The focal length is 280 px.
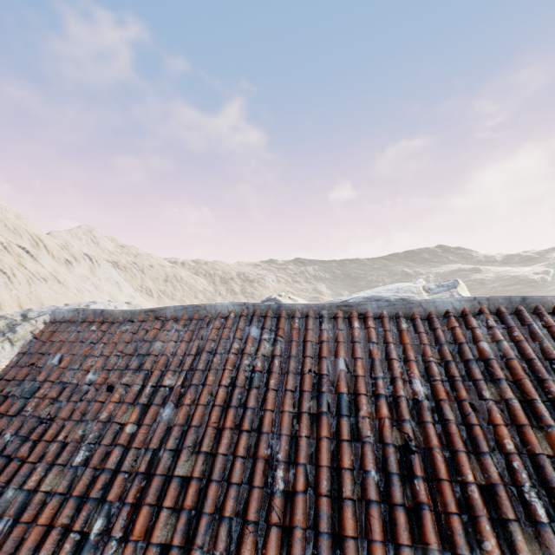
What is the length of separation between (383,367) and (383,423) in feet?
2.06

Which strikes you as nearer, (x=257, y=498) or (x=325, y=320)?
(x=257, y=498)

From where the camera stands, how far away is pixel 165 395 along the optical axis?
321 cm

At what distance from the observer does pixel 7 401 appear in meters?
3.47

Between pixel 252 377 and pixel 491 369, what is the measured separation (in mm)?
2440

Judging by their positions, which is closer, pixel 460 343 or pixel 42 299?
pixel 460 343

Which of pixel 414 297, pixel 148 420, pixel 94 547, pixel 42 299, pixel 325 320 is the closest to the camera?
pixel 94 547

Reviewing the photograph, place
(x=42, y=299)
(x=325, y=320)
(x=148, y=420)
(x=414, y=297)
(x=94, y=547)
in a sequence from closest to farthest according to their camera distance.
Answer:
(x=94, y=547)
(x=148, y=420)
(x=325, y=320)
(x=414, y=297)
(x=42, y=299)

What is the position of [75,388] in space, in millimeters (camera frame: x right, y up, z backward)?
(-2563, -1416, -3527)

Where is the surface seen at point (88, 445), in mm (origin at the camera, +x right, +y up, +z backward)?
(-1962, -1737, -2873)

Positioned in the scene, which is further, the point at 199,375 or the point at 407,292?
the point at 407,292

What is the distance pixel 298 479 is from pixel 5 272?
6469cm

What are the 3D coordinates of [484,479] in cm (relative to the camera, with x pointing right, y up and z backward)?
(161, -158, -216)

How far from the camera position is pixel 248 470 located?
97.5 inches

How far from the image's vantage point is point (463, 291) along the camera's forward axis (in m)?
18.6

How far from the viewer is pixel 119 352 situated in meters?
3.81

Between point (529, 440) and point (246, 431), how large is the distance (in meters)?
2.39

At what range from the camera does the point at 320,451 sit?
8.06ft

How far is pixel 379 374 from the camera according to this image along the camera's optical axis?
114 inches

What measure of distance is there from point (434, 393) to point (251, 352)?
78.7 inches

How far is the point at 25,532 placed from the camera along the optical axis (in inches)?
95.2

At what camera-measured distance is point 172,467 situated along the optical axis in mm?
2600

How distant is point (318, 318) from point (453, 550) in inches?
91.5
